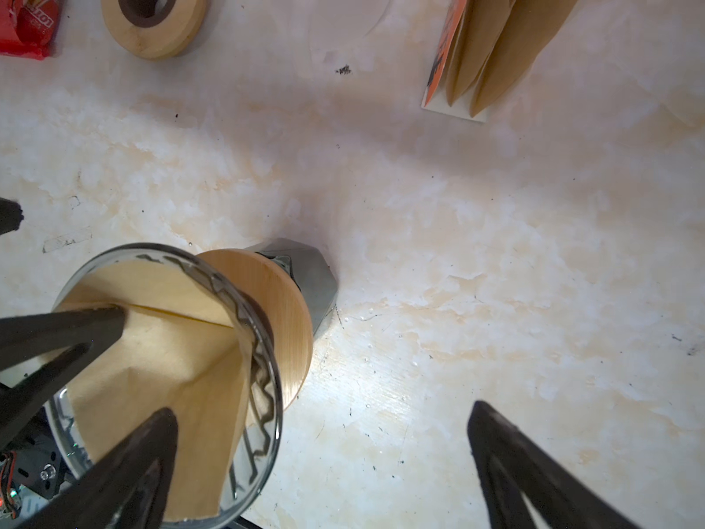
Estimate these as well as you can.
**What's the distance from my viewpoint to point column 470, row 118?**
242 mm or so.

**What's the distance from my viewpoint to point column 612, row 411?**
258 mm or so.

**What's the distance from my viewpoint to point column 651, row 228?**
242 mm or so.

**What's the distance from my viewpoint to point column 427, row 48?**
240 mm or so.

**What's the distance from my viewpoint to point column 100, row 430?**
123 mm or so.

**What's the distance from my viewpoint to point column 66, row 336?**
102 mm or so.

**Measure how far point column 66, row 336 and point column 100, row 430 are from each other.**
Just about 49 mm.

